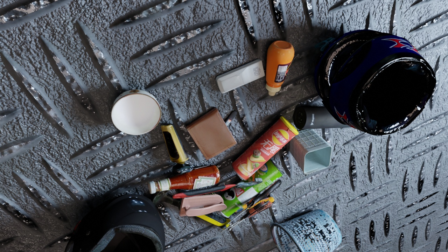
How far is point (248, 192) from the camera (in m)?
1.001
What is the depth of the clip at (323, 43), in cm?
84.8
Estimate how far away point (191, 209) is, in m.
1.034
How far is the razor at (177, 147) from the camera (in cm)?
87.1
